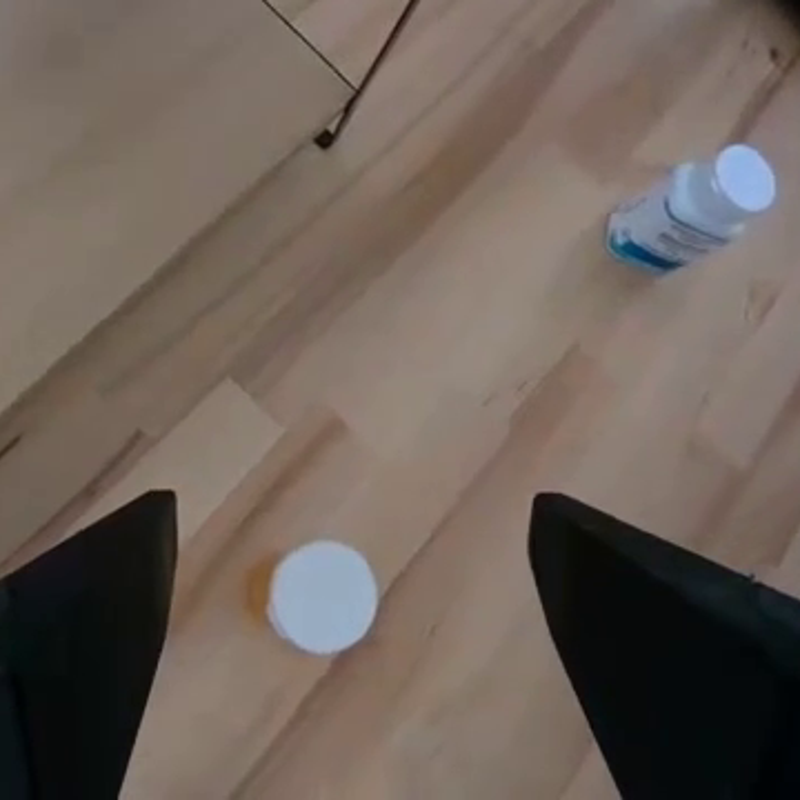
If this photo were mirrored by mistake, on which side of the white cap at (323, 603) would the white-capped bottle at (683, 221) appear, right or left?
left

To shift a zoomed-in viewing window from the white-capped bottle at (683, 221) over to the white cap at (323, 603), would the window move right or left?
left

